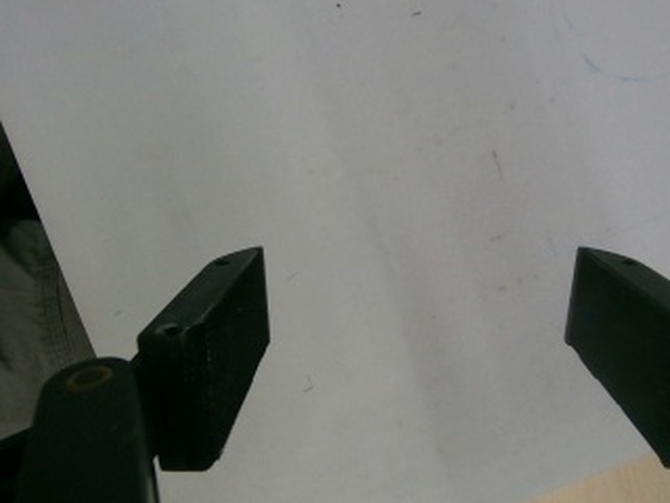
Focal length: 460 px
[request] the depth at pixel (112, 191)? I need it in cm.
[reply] about 24.8 centimetres
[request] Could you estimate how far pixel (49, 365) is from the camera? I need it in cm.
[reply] about 36.7 centimetres
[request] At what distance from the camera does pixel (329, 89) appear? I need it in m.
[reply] about 0.239 metres
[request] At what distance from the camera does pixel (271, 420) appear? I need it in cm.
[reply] about 24.9 centimetres
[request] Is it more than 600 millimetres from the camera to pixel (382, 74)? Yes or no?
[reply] no
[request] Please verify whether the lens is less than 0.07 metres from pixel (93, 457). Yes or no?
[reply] yes
